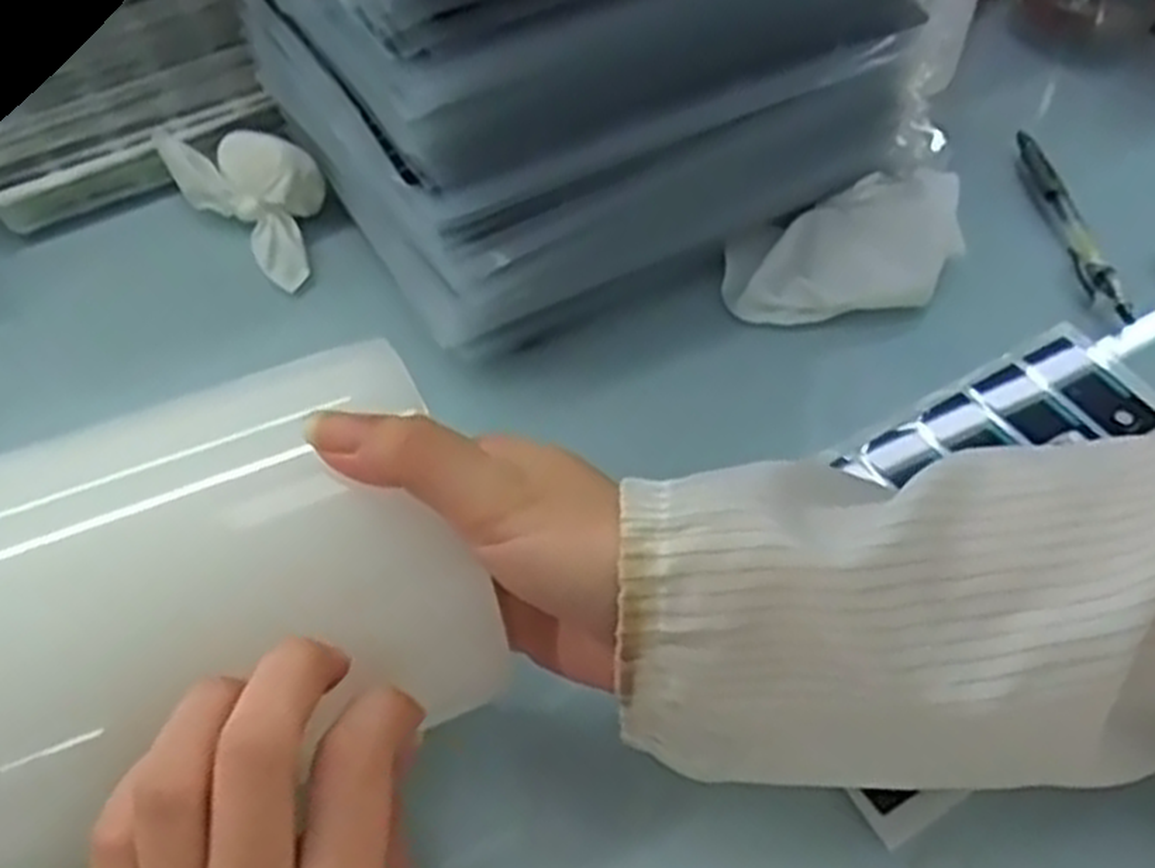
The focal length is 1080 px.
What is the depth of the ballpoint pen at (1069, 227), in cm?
54.7
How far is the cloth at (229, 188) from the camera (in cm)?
53.9
